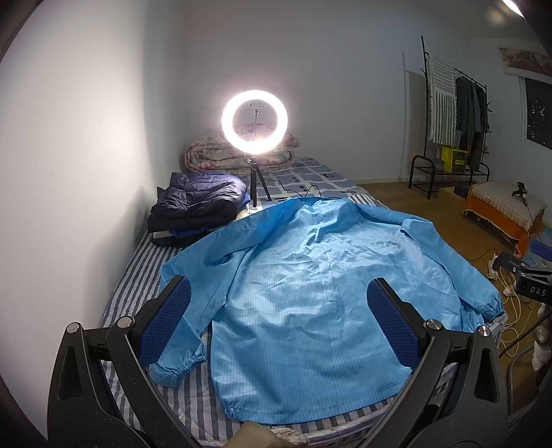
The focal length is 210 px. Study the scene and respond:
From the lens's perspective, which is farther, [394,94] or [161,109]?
[394,94]

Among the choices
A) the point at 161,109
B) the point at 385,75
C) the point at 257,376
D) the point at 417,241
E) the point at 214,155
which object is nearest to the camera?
the point at 257,376

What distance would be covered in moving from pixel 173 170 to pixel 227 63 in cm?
108.8

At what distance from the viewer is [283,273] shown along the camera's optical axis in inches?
20.15

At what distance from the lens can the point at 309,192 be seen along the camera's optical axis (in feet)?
3.427

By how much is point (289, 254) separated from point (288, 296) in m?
0.154

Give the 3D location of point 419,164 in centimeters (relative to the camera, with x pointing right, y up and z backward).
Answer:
(157.9, 62.3, -196.0)

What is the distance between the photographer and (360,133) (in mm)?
1973

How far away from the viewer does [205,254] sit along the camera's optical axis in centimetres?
52.5

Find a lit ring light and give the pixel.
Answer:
(254, 122)

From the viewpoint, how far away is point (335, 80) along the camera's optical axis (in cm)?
167.1

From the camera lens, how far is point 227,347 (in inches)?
12.80

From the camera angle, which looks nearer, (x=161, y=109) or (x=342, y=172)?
(x=161, y=109)

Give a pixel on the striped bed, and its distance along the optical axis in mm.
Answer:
(138, 276), 499 mm

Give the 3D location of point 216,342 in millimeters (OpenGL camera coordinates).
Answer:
(-114, -222, -326)

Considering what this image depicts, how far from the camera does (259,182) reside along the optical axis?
1.211 metres

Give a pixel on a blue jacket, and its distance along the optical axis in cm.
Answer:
(311, 293), 44.7 cm

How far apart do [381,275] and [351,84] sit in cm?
198.2

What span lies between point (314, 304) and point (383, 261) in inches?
9.40

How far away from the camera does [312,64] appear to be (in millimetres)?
1564
